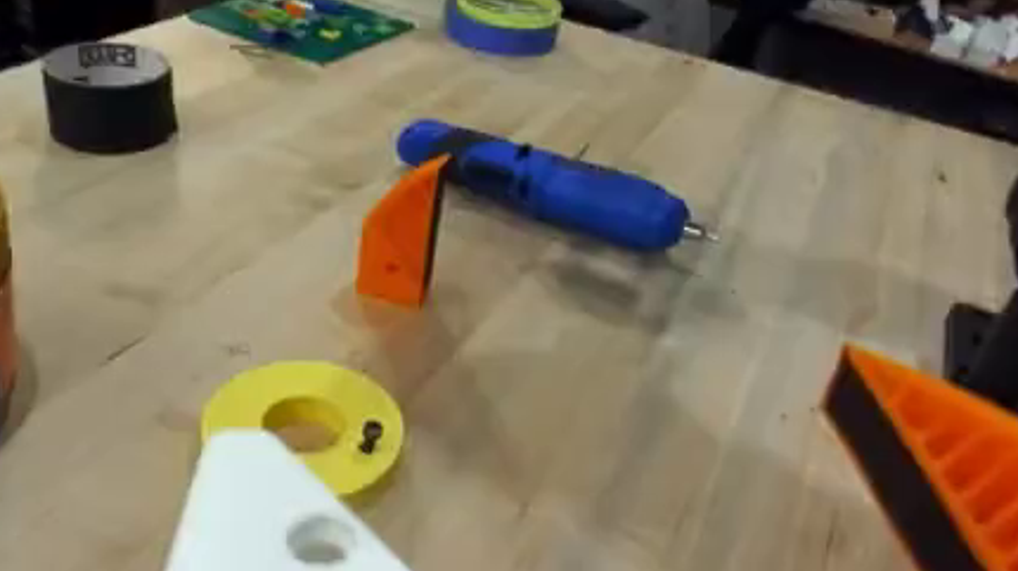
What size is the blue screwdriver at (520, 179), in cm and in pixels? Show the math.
True size ≈ 22.9 cm
Edges: (399, 145), (715, 235)
Apparent size = √((715 − 399)² + (235 − 145)²) = 329 px
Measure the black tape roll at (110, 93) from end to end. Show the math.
True size ≈ 8.0 cm
Edges: (49, 104), (171, 91)
Apparent size = √((171 − 49)² + (104 − 91)²) = 123 px
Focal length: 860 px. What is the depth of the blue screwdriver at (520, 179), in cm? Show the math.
Distance = focal length × true size ÷ apparent size = 860 × 22.9 ÷ 329 = 59.9 cm
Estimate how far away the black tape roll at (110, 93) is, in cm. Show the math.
Distance = focal length × true size ÷ apparent size = 860 × 8.0 ÷ 123 = 55.9 cm
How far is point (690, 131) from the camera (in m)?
0.761
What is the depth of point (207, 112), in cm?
66.3
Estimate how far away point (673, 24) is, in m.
1.614
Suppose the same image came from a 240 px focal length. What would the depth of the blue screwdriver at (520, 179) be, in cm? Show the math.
Distance = focal length × true size ÷ apparent size = 240 × 22.9 ÷ 329 = 16.7 cm
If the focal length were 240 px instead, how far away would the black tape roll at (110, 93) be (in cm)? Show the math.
Distance = focal length × true size ÷ apparent size = 240 × 8.0 ÷ 123 = 15.6 cm
